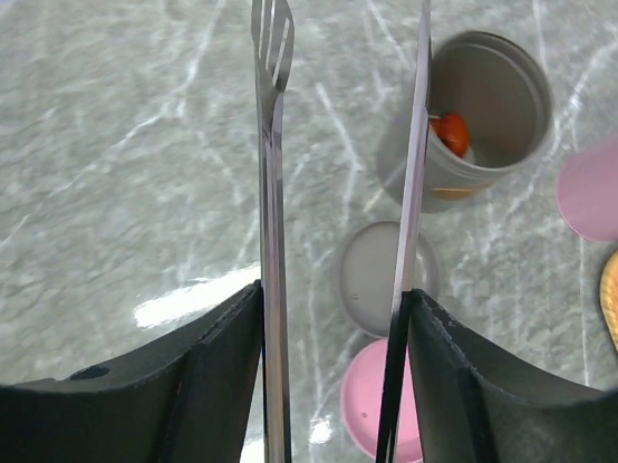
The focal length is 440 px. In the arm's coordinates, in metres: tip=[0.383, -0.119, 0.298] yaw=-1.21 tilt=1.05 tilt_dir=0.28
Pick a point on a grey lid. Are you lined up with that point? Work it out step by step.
Grey lid: at (366, 273)
Where the gripper would land if it went straight down: (305, 309)
Gap right in the picture: about 0.057 m
Gap up in the picture: about 0.034 m
Picture right, in the arm's axes = (cos(yaw), sin(yaw)) = (cos(-1.21), sin(-1.21)) = (0.353, -0.936)
Picture up, in the arm's axes = (-sin(yaw), cos(yaw)) = (0.936, 0.353)
Move = gap right * picture right + gap up * picture up = 0.057 * (0.353, -0.936) + 0.034 * (0.936, 0.353) = (0.052, -0.041) m
New position = tip + move = (0.383, -0.119) + (0.052, -0.041) = (0.435, -0.160) m
Distance to move = sqrt(0.052^2 + (-0.041)^2) = 0.066 m
Lined up (within 0.02 m)? 0.066 >= 0.02, so no
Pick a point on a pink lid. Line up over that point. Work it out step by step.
Pink lid: at (360, 396)
Where the gripper would land if it went straight down: (305, 309)
Gap right in the picture: about 0.053 m
Gap up in the picture: about -0.080 m
Picture right, in the arm's axes = (cos(yaw), sin(yaw)) = (cos(-1.21), sin(-1.21)) = (0.353, -0.936)
Picture up, in the arm's axes = (-sin(yaw), cos(yaw)) = (0.936, 0.353)
Move = gap right * picture right + gap up * picture up = 0.053 * (0.353, -0.936) + (-0.080) * (0.936, 0.353) = (-0.056, -0.078) m
New position = tip + move = (0.383, -0.119) + (-0.056, -0.078) = (0.327, -0.197) m
Distance to move = sqrt((-0.056)^2 + (-0.078)^2) = 0.096 m
Lined up before the move (within 0.02 m)? 0.096 >= 0.02, so no
